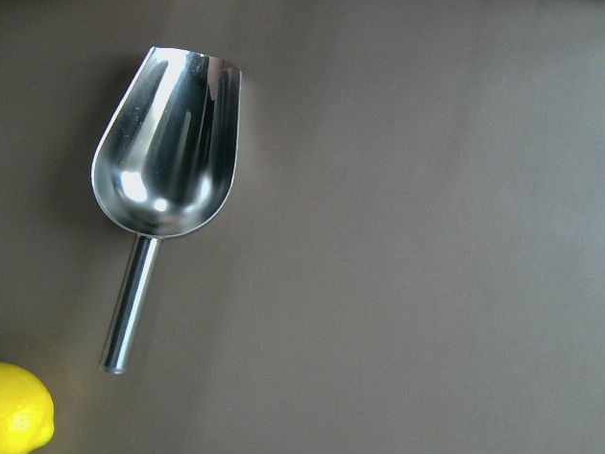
depth from camera for the point at column 289, row 425
Answer:
352 mm
How much is the distance from the point at column 562, row 286 to the point at column 176, row 421?
Answer:
323 mm
So how far away from us is the point at column 562, row 286 in this picture?
Answer:
350 mm
I need to know: is the point at column 275, row 353 over 200 mm from the camera? Reply YES or NO.
Answer:
YES
